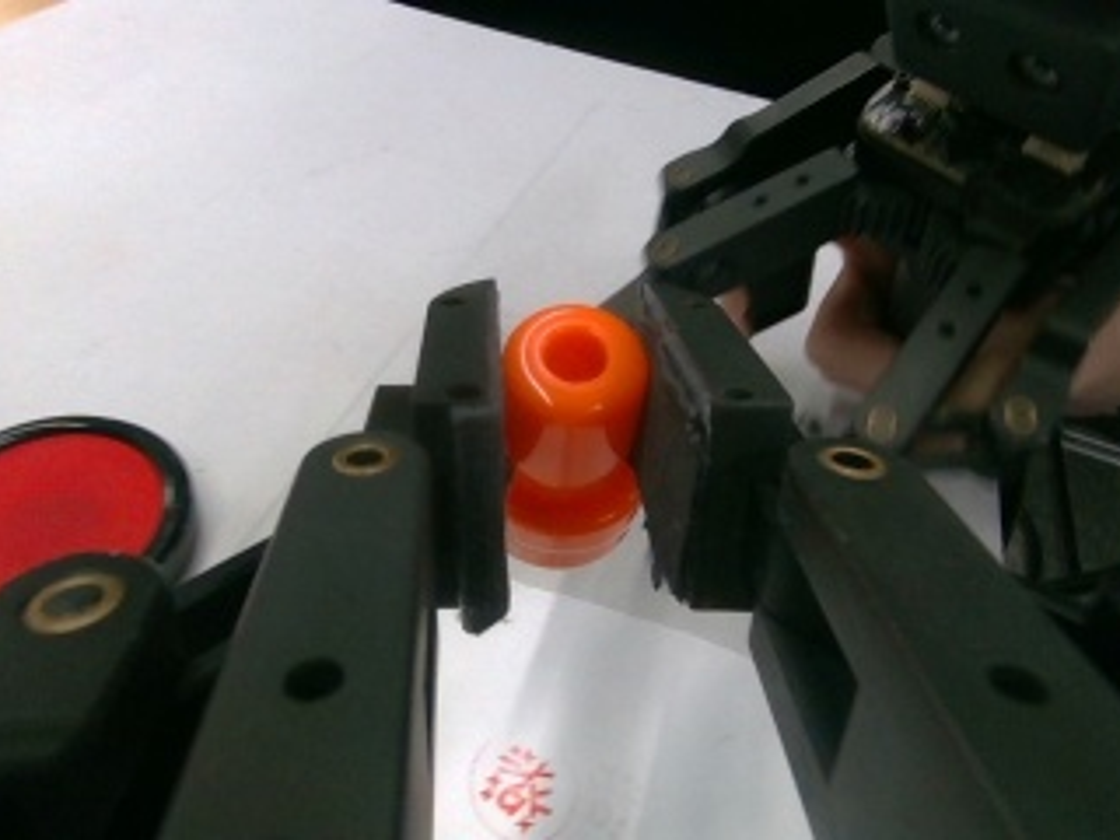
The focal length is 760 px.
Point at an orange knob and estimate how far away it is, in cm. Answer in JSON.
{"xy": [572, 351], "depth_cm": 9.9}
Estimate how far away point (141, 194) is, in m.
0.305
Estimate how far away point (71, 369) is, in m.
0.237
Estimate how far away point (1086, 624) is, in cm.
6.3
